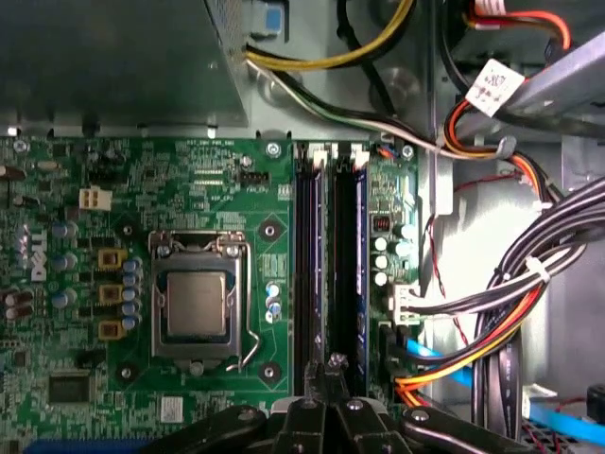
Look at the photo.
Q: What's the grasp width for the CPU socket at (200, 269) (cm)? Reply in plain English.
A: The span of the CPU socket at (200, 269) from edge to edge is 4.9 cm.
Q: Taking depth into account, what's the distance between the CPU socket at (200, 269) and the motherboard at (180, 273) (cm)? Reply in plain English.
A: The CPU socket at (200, 269) and the motherboard at (180, 273) sit about 1.1 cm from each other.
Q: Judging by the image, how wide do you think the square silver processor socket at (196, 293) is (cm)? Reply in plain English.
A: Side to side, the width of the square silver processor socket at (196, 293) is about 3.0 cm.
